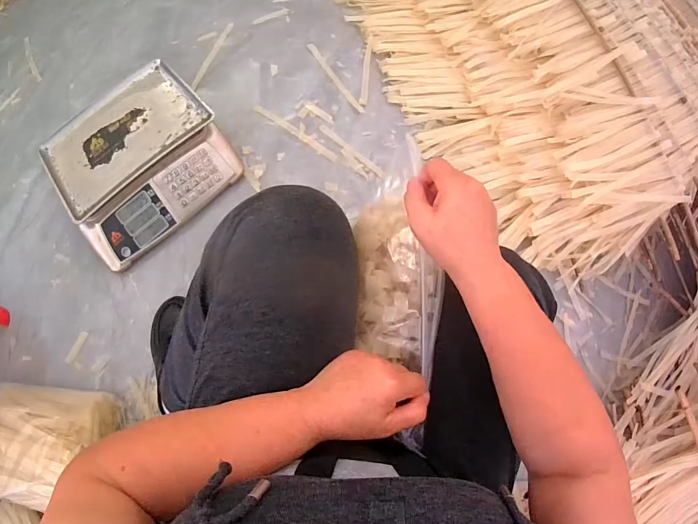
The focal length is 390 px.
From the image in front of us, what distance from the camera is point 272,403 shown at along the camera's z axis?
12.85 inches

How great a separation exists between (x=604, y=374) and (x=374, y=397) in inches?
33.75

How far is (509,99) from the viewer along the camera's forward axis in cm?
87.2

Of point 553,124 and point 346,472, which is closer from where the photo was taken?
point 346,472

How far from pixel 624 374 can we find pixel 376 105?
3.259 feet

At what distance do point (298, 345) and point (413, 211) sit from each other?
0.163m

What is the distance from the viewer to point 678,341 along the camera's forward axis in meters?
0.751

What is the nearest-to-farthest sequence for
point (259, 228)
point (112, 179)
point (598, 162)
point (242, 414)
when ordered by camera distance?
point (242, 414) → point (259, 228) → point (112, 179) → point (598, 162)

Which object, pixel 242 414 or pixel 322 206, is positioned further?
pixel 322 206

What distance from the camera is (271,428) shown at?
1.003ft

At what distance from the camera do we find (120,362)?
64.3 cm

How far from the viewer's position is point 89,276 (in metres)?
0.665

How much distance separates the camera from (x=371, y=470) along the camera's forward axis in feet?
1.065

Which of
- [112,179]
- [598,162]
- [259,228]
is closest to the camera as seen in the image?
[259,228]

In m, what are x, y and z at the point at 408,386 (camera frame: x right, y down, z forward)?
(0.054, 0.112, 0.339)

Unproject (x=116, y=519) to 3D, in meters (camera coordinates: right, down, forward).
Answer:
(-0.163, 0.178, 0.194)

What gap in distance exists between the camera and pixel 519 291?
0.309m

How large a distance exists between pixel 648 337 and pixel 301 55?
131.1 centimetres

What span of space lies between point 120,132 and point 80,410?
1.732 feet

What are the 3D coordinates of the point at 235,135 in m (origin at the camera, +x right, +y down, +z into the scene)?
(-0.248, -0.280, 0.812)

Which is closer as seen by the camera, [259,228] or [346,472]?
[346,472]

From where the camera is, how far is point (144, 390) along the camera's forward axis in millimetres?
638

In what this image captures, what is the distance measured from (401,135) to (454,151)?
13.1cm
